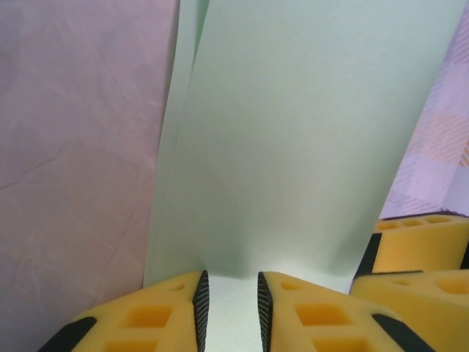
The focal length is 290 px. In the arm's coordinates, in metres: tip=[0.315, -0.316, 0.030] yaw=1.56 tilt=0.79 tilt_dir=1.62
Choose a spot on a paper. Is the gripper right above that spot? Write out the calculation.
Paper: pixel (293, 147)
Spot straight below the gripper: (219, 276)
Gap right in the image: about 0.028 m
Gap up in the image: about 0.040 m
Image right, in the arm's axes = (cos(yaw), sin(yaw)) = (cos(1.56), sin(1.56)) = (0.011, 1.000)
Image up, in the arm's axes = (-sin(yaw), cos(yaw)) = (-1.000, 0.011)
Move = gap right * image right + gap up * image up = 0.028 * (0.011, 1.000) + 0.040 * (-1.000, 0.011) = (-0.040, 0.028) m
Goal = tip + move = (0.315, -0.316) + (-0.040, 0.028) = (0.275, -0.288) m
Length of the move = sqrt((-0.040)^2 + 0.028^2) = 0.049 m
Lined up (within 0.02 m)? 0.049 >= 0.02, so no
